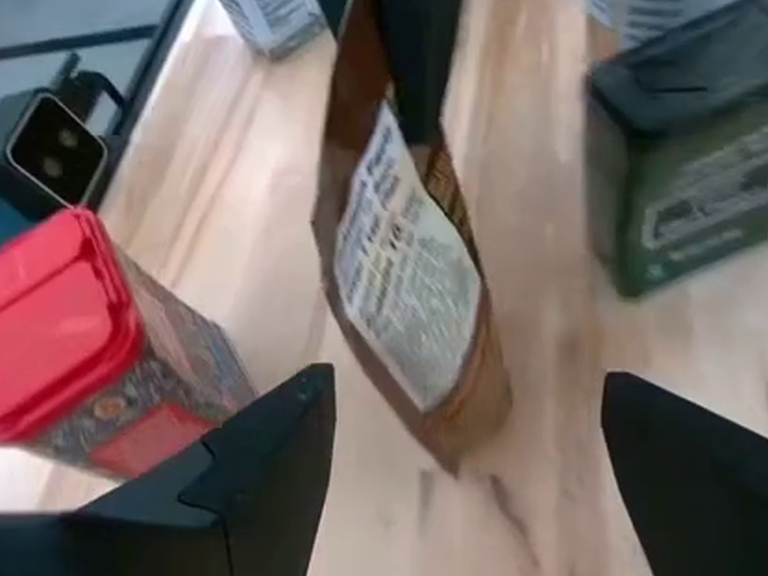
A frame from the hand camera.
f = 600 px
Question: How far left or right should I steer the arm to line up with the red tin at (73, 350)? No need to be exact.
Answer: Left: 10 centimetres.

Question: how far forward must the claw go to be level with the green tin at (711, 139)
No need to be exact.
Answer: ~6 centimetres.

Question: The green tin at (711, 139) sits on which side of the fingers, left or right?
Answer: Right.

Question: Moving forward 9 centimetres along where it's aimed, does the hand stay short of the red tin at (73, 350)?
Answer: No.

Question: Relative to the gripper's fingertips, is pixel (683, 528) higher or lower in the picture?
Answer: Lower.

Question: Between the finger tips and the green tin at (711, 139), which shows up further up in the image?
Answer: The green tin at (711, 139).

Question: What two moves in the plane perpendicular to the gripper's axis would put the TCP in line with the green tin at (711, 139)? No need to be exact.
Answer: Right: 6 centimetres, up: 4 centimetres.

